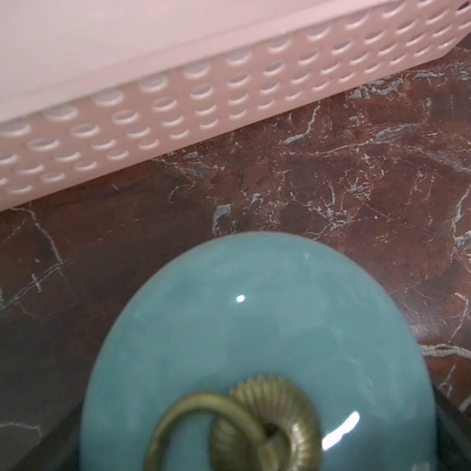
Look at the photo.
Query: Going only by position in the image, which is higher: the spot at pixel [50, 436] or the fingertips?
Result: The fingertips.
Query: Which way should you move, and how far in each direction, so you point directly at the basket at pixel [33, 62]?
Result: Left 12.4 centimetres, then up 7.8 centimetres.
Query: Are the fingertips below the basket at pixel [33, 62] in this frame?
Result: Yes.
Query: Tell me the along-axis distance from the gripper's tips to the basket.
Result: 11.7 centimetres.
